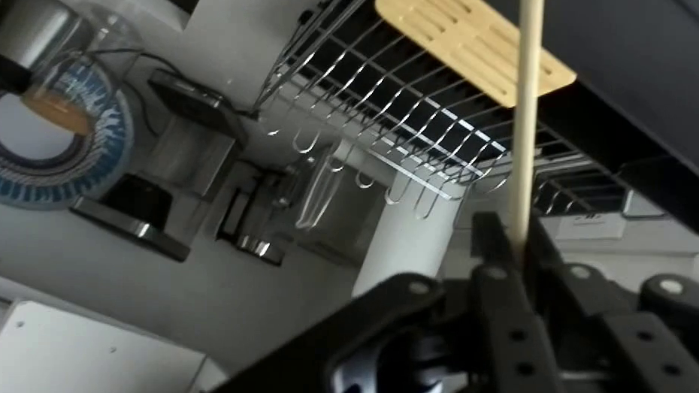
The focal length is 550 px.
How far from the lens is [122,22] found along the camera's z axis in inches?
41.89

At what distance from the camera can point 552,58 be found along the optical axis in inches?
11.44

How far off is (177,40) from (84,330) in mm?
538

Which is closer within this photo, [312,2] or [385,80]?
[385,80]

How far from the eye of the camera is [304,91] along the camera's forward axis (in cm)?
73.5

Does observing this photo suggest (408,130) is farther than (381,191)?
No

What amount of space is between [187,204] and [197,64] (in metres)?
0.387

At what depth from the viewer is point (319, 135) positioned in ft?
3.743

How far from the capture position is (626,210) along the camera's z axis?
0.501m

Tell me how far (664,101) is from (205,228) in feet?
4.759

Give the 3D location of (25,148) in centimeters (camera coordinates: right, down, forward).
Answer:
(-78.0, -11.8, 142.2)

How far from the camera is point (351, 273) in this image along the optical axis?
5.139 feet

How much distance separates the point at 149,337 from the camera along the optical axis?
3.618 feet

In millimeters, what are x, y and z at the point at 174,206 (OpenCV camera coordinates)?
(-408, 22, 1349)

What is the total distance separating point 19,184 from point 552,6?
147.0 cm

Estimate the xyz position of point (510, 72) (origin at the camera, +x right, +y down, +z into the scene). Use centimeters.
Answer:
(9.4, -7.3, 31.4)

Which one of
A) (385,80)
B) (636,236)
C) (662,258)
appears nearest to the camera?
(385,80)

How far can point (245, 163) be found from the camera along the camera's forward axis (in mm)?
1657

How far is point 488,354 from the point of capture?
9.1 centimetres

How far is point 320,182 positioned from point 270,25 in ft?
1.349

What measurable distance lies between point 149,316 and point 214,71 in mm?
797

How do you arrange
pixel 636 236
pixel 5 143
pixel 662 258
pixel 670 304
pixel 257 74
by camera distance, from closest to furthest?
1. pixel 670 304
2. pixel 662 258
3. pixel 636 236
4. pixel 257 74
5. pixel 5 143

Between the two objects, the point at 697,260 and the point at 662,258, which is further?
the point at 662,258
